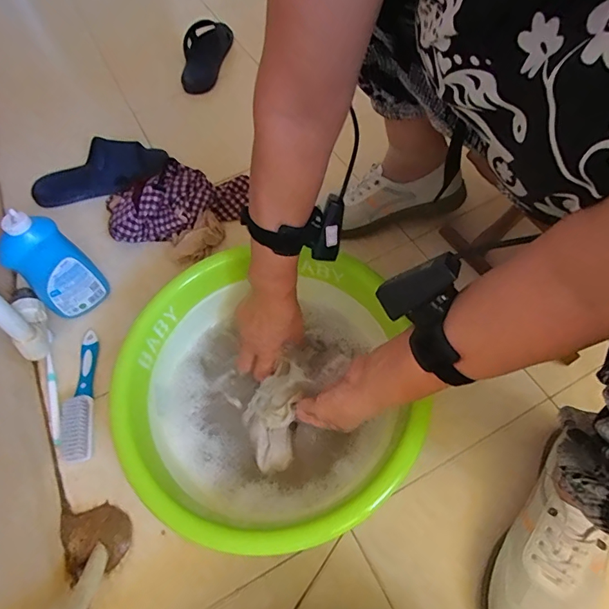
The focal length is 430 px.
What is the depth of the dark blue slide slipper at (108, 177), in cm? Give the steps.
Edge pixels: (38, 205), (154, 148)
Physical size parallel to the image plane: about 24.2 cm
Size in the image = sqrt((154 - 38)^2 + (205 - 148)^2) = 129 px
Distance = focal length * physical size / size in the image = 430 * 24.2 / 129 = 80.7 cm
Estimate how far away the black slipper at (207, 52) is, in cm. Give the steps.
Edge pixels: (218, 21), (187, 93)
Physical size parallel to the image plane: about 17.6 cm
Size in the image = sqrt((218 - 187)^2 + (93 - 21)^2) = 78 px
Distance = focal length * physical size / size in the image = 430 * 17.6 / 78 = 97.0 cm
